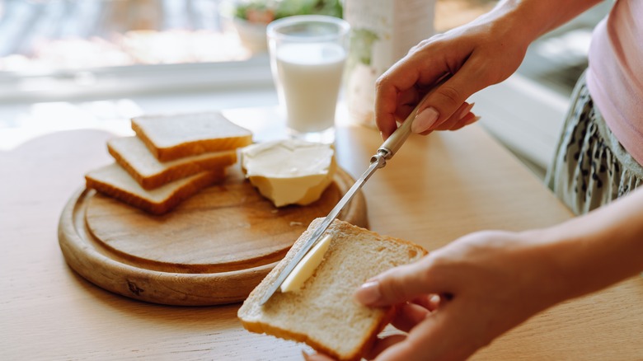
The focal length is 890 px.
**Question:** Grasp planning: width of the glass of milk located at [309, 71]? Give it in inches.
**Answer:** 2.7 inches wide.

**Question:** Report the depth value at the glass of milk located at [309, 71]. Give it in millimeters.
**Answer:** Somewhere near 871 millimeters.

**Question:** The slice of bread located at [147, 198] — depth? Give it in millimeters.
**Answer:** Looks like 761 millimeters.

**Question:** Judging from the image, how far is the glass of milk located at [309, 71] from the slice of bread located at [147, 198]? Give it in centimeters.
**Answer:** About 21.3 centimeters apart.

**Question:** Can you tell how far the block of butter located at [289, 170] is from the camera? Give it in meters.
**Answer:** The depth is 0.777 meters.

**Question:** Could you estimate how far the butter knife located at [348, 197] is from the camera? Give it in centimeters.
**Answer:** Approximately 65.1 centimeters.

